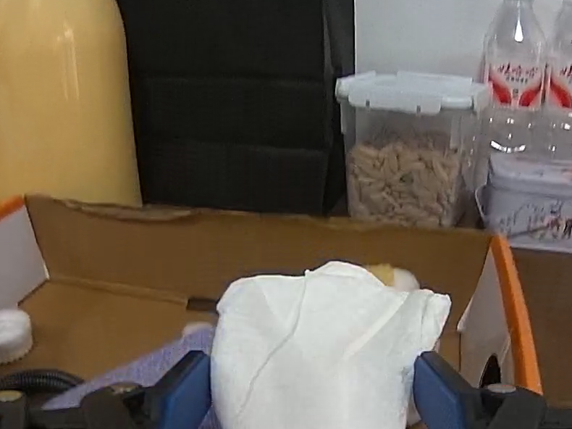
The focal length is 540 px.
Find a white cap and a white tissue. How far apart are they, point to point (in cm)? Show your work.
White cap: at (1, 335), depth ≈ 28.5 cm
White tissue: at (314, 354), depth ≈ 13.8 cm
Difference in the image plane ≈ 19.4 cm
Depth difference = 28.5 - 13.8 = 14.7 cm
Total distance = √(difference in the image plane² + depth difference²) = √(19.4² + 14.7²) = 24.3 cm
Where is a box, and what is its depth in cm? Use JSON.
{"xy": [109, 282], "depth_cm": 36.7}
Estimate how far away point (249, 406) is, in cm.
12.9
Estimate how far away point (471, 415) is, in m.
0.095
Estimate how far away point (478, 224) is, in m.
0.465
